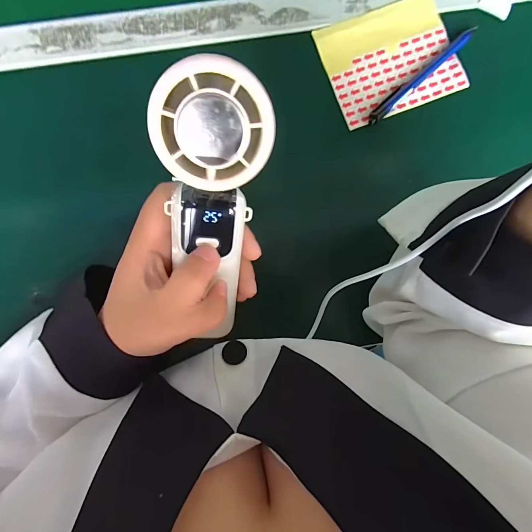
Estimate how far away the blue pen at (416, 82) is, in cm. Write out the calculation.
Opposite edges: (368, 122), (475, 27)
Actual size across the line of sight: about 13.3 cm
Apparent size = sqrt((475 - 368)^2 + (122 - 27)^2) = 143 px
Focal length: about 320 px
Depth = focal length * actual size / apparent size = 320 * 13.3 / 143 = 29.8 cm
